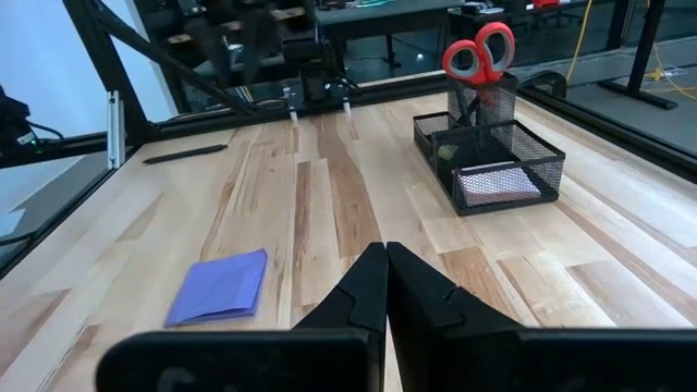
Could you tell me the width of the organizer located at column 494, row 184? 0.14 m
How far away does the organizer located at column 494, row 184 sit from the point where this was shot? 0.36 m
